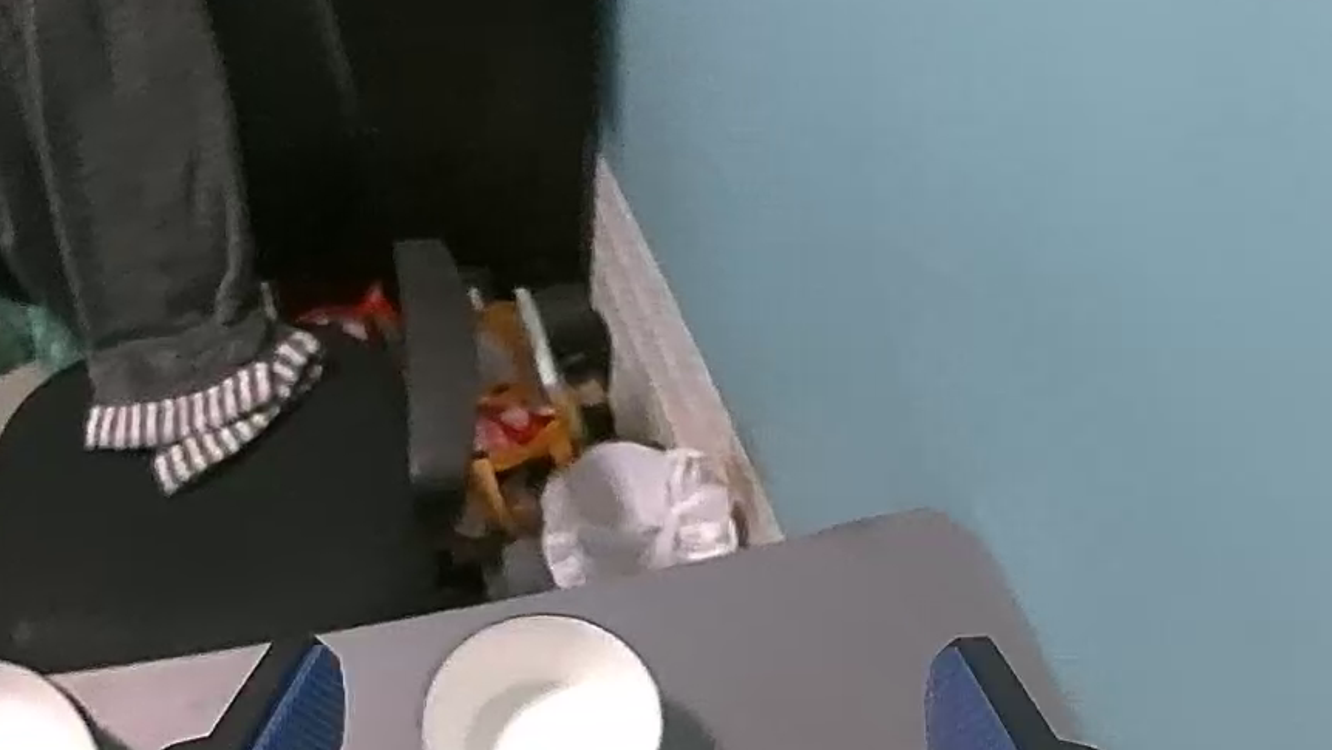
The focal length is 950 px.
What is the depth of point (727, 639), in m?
0.511
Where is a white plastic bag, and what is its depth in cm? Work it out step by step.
Location: (629, 506)
Edge pixels: (542, 524), (724, 487)
Apparent span = √((724 − 542)² + (524 − 487)²) = 186 px
True span ≈ 19.5 cm
Depth = focal length × true span / apparent span = 950 × 19.5 / 186 = 99.6 cm
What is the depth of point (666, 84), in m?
0.935
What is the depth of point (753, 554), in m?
0.547
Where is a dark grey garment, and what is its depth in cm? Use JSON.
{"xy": [71, 53], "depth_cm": 68.9}
